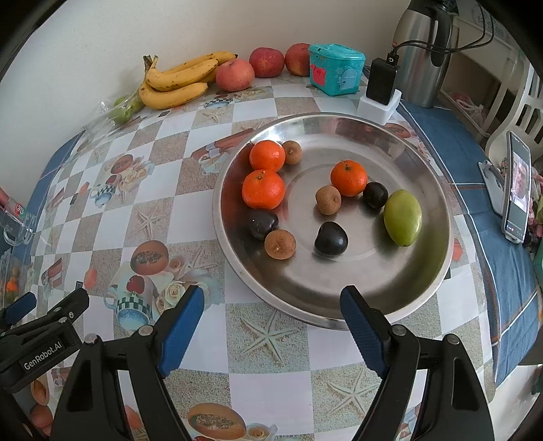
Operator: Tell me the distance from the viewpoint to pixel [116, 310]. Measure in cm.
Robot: 16.7 cm.
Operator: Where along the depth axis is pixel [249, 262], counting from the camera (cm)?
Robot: 15.8 cm.
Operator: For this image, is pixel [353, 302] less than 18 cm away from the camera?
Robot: Yes.
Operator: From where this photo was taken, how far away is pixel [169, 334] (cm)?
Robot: 6.9 cm.
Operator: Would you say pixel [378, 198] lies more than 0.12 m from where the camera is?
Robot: Yes.
